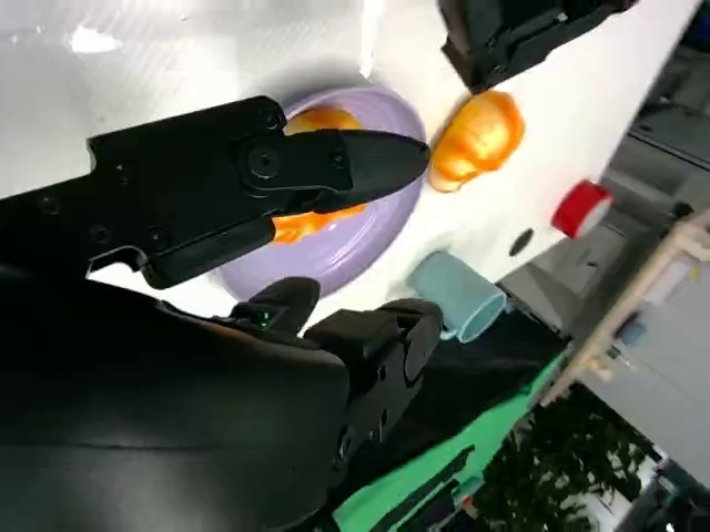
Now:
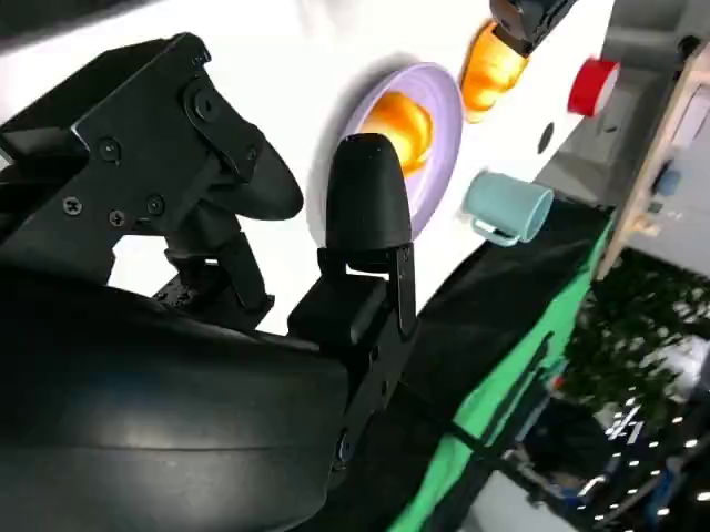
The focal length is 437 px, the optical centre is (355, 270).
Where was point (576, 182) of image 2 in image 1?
[546, 301]
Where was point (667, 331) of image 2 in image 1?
[593, 478]
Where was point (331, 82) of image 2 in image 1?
[259, 64]
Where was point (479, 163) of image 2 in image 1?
[439, 239]
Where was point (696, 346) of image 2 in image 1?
[617, 502]
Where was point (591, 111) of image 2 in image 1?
[574, 232]
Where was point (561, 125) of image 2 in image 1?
[541, 236]
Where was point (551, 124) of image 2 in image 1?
[531, 231]
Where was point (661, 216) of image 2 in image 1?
[617, 363]
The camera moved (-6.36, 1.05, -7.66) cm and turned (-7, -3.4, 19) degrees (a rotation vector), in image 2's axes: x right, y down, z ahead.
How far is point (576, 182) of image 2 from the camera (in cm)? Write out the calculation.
Same point in image 1: (546, 301)
Lens distortion: small
Without the rotation = (546, 301) rotated by (7, 3.4, -19) degrees = (570, 178)
Shift in x = 570 - 576 = -6 px, too small to triangulate
Depth by eye ≈ 203.8 cm
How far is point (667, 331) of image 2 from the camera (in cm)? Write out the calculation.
Same point in image 1: (593, 478)
Lens distortion: small
Without the rotation = (593, 478) rotated by (7, 3.4, -19) degrees = (664, 332)
Shift in x = 664 - 667 = -3 px, too small to triangulate
Depth by eye ≈ 363.1 cm
